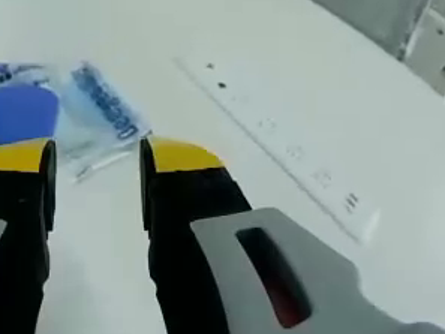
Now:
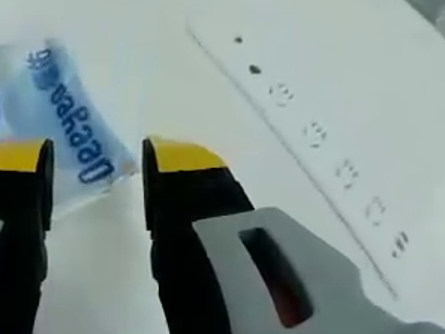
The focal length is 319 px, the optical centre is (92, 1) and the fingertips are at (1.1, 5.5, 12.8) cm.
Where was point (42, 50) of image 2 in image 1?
[80, 68]
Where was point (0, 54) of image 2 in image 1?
[52, 71]
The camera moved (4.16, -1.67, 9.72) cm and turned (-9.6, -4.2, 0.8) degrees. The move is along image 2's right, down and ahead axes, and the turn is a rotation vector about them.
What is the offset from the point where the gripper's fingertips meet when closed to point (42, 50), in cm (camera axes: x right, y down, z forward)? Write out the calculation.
Same point in image 1: (80, 68)
Lens distortion: small
Without the rotation = (80, 68) rotated by (9.6, 4.2, -0.8) degrees = (104, 14)
Shift in x = 104 − 42 = 62 px
Pixels from centre = 104 − 92 = 12 px
Depth = (focal length × move right − pixels from centre × move ahead) / shift = (319 × 4.16 − 12 × 9.72) / 62 = (1327.04 − 116.64) / 62 = 1210.4 / 62 = 19.5 cm
Right of the camera = (x − centre x) × depth / focal length = (42 − 92) × 19.5 / 319 = -3.1 cm
Down from the camera = (y − centre y) × depth / focal length = (50 − 1) × 19.5 / 319 = 3.0 cm
Offset = (right, down, depth) − fingertips = (-3.1, 3.0, 19.5) − (1.1, 5.5, 12.8) = (-4.2, -2.5, 6.7) cm
Between the fingers? no
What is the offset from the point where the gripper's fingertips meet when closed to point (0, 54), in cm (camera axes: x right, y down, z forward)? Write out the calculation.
Same point in image 1: (52, 71)
Lens distortion: small
Without the rotation = (52, 71) rotated by (9.6, 4.2, -0.8) degrees = (77, 17)
Shift in x = 77 − 0 = 77 px
Pixels from centre = 77 − 92 = -15 px
Depth = (focal length × move right − pixels from centre × move ahead) / shift = (319 × 4.16 − (-15) × 9.72) / 77 = (1327.04 − (-145.8)) / 77 = 1472.84 / 77 = 19.1 cm
Right of the camera ≈ -5.8 cm
Down from the camera ≈ 3.4 cm
Offset = (right, down, depth) − fingertips = (-5.8, 3.4, 19.1) − (1.1, 5.5, 12.8) = (-6.9, -2.1, 6.3) cm
Between the fingers? no
